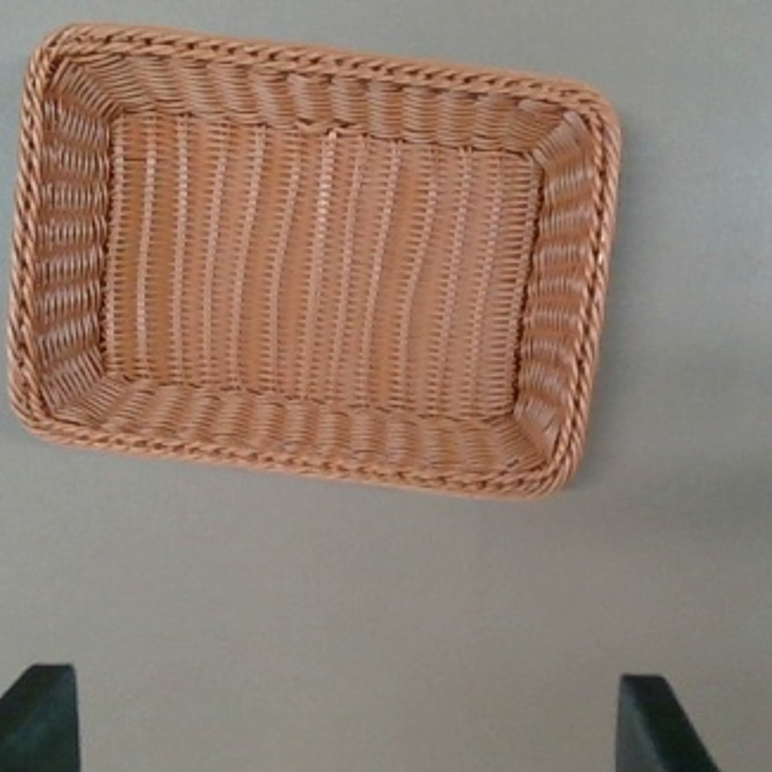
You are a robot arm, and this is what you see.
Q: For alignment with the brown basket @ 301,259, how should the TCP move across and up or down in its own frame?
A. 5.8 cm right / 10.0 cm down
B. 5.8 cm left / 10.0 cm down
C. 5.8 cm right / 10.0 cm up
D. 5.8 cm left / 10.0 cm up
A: D. 5.8 cm left / 10.0 cm up
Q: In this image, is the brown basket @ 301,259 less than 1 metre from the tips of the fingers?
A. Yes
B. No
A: A. Yes
